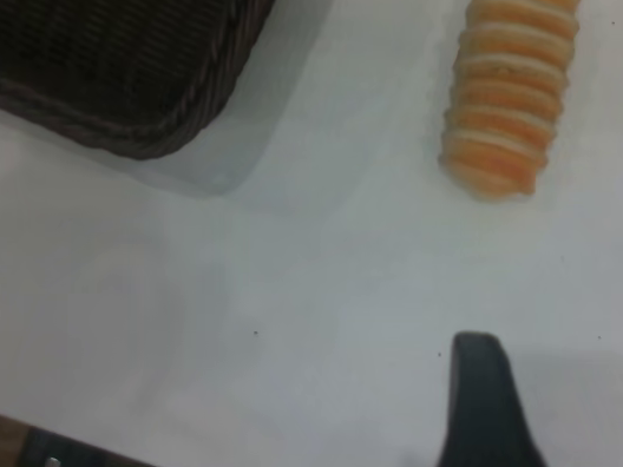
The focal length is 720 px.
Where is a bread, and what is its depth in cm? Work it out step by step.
Position in the image: (512, 68)
Opposite edges: (455, 62), (567, 85)
Span in the image = √((567 - 455)² + (85 - 62)²) = 114 px
Real span ≈ 6.3 cm
Distance from the camera = focal length · real span / span in the image = 720 · 6.3 / 114 = 39.8 cm
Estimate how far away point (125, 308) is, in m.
0.430
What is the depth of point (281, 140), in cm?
44.3
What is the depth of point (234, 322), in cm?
42.1
